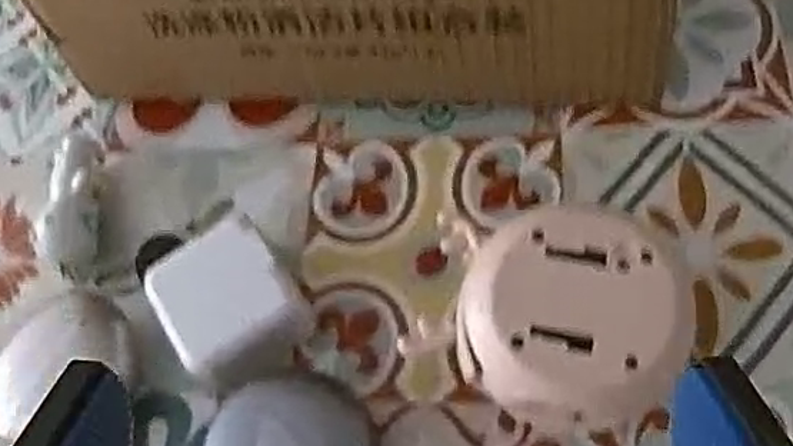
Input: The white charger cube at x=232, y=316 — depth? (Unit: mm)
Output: The white charger cube at x=232, y=316 sits about 270 millimeters away.
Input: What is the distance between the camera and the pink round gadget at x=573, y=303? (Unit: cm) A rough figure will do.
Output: 25 centimeters.
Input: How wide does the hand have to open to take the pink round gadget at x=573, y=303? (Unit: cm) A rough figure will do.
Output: About 7 centimeters.
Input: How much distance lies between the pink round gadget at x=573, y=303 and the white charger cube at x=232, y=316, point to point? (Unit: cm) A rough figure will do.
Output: Looks like 11 centimeters.
